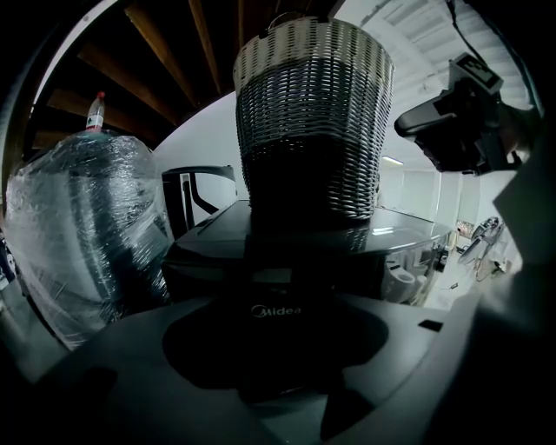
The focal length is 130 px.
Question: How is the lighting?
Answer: Dim, with dark edges

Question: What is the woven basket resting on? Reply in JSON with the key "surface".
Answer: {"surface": "flat top of a dark appliance"}

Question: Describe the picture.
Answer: A wide-angle view shows a two-tone woven basket on top of a dark appliance, with a plastic-wrapped object on the left and a cluttered room behind.

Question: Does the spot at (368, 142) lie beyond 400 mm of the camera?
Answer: no

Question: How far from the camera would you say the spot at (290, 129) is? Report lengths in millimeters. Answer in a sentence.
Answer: From where the picture was taken, the spot at (290, 129) is about 184 mm away.

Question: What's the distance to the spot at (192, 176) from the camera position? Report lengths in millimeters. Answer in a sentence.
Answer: Along the camera's viewing axis, the spot at (192, 176) is 833 mm out.

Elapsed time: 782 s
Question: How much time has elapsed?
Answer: The elapsed time is 782 s.

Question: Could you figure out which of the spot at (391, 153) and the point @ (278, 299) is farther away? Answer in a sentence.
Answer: In this photo, of the spot at (391, 153) and the point @ (278, 299), the more distant one is the spot at (391, 153).

